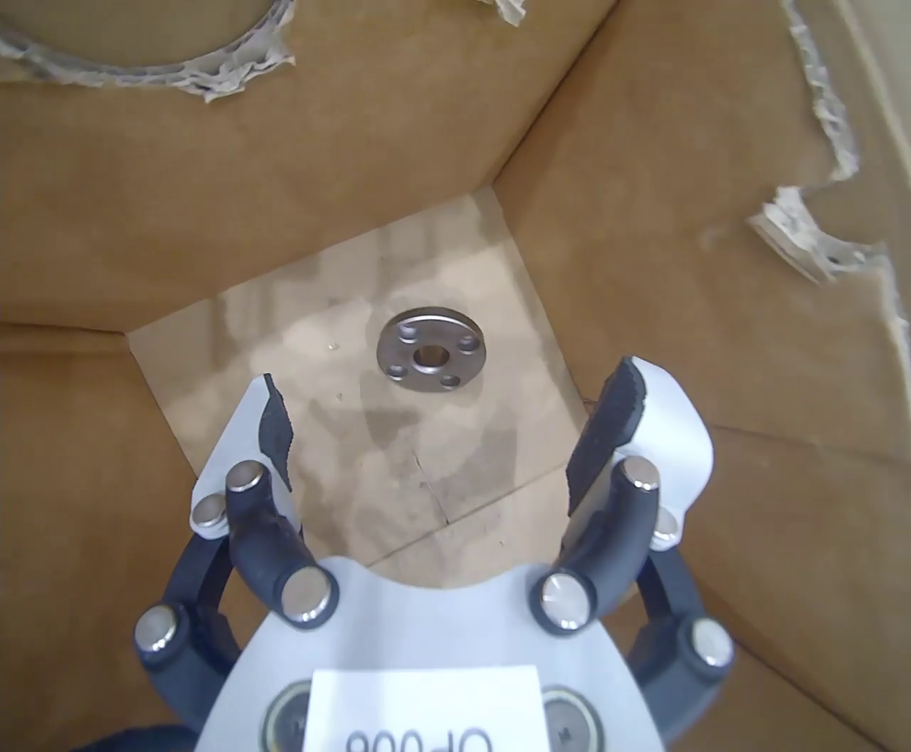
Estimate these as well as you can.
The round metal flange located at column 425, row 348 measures 0.053 m across.
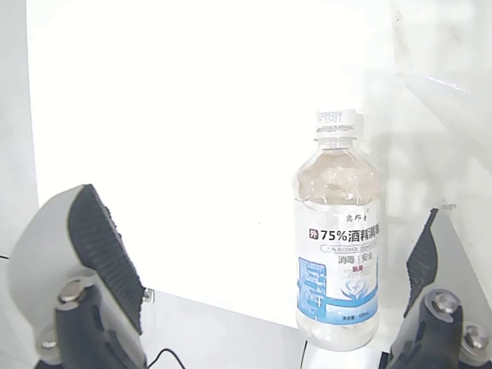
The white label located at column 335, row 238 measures 0.058 m across.
